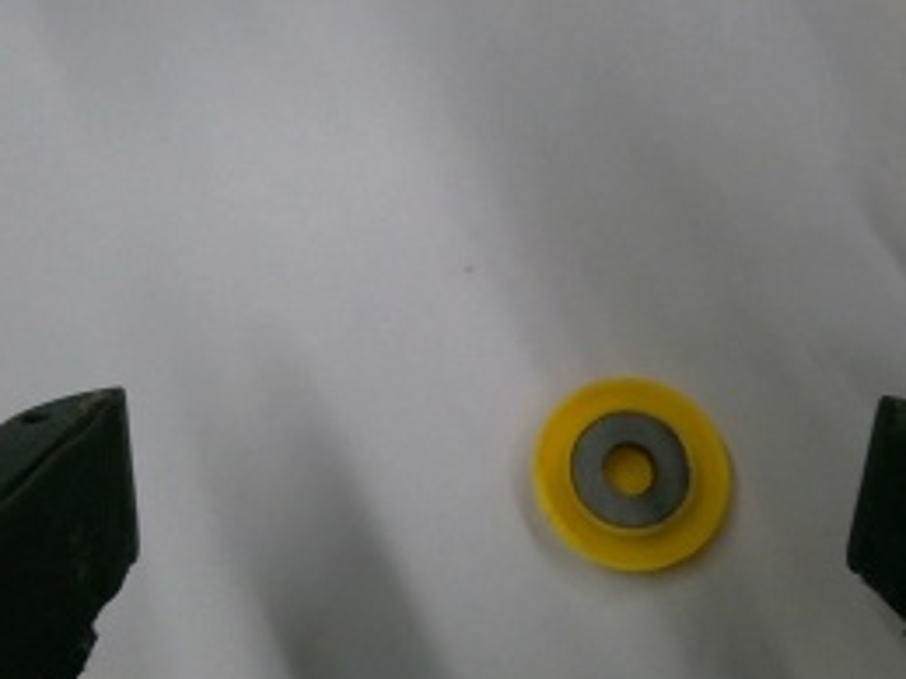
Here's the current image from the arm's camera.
### Width across the small yellow wheel at (631, 449), please.
about 3 cm

